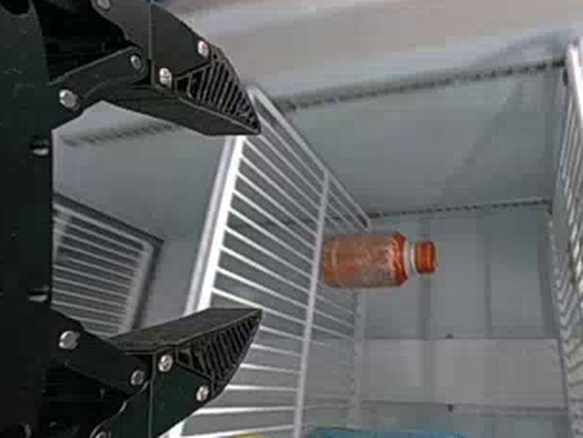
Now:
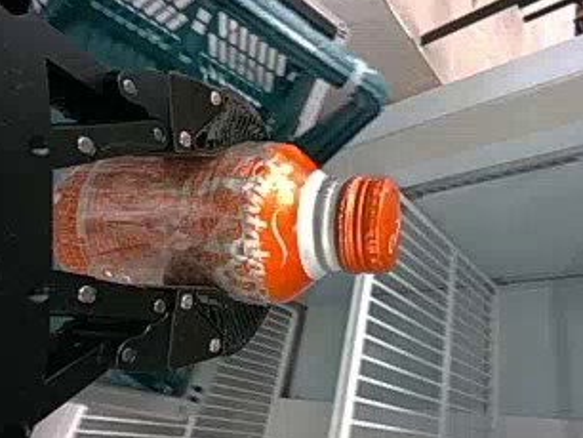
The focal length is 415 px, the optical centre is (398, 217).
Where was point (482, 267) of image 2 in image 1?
[356, 197]
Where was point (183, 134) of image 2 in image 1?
moved
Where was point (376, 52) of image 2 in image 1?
out of view
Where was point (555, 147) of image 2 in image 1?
[431, 67]
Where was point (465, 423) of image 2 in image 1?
[331, 348]
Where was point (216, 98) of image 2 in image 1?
moved
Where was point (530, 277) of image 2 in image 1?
[402, 209]
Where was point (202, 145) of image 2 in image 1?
moved
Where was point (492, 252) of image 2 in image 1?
[366, 181]
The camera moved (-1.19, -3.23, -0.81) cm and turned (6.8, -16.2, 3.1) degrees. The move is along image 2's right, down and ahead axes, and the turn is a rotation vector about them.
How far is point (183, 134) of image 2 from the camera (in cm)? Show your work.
In image 1: it moved, so can't triangulate
Depth ≈ 13.6 cm
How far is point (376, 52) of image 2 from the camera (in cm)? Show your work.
In image 1: out of view, so can't triangulate
Depth ≈ 106.4 cm
